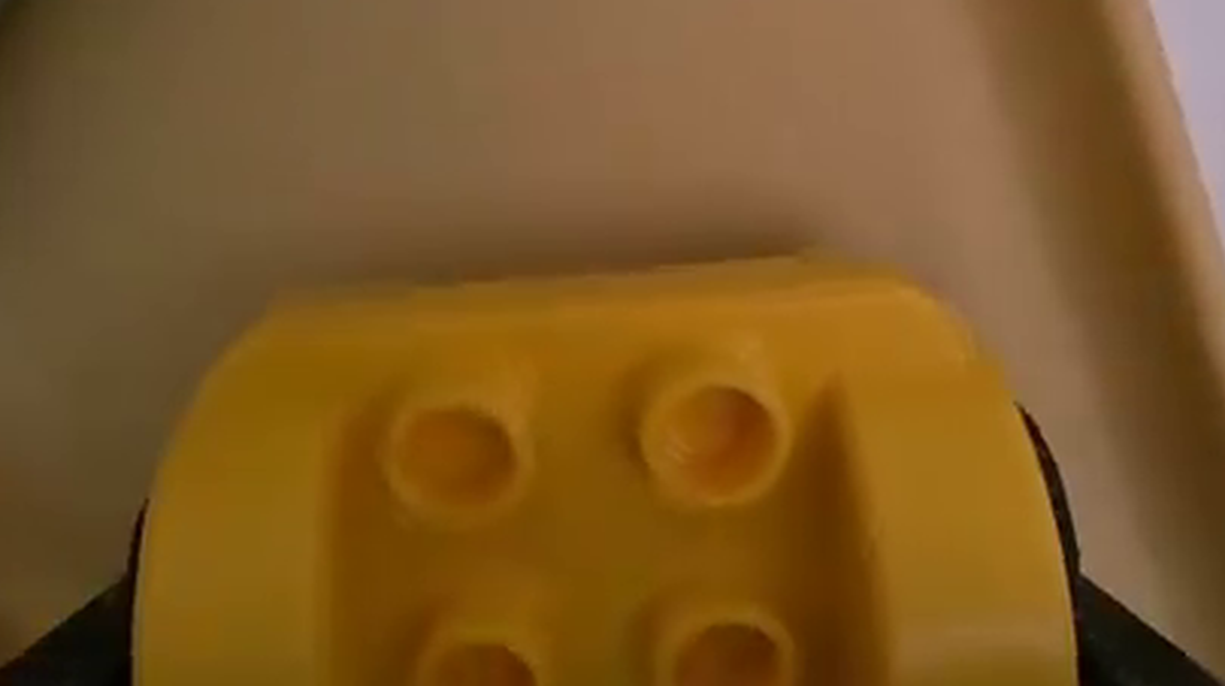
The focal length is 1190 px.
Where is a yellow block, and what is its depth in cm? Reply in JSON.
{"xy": [654, 581], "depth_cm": 7.4}
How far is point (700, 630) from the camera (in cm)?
7.2
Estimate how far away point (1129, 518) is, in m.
0.099
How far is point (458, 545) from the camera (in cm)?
7.4
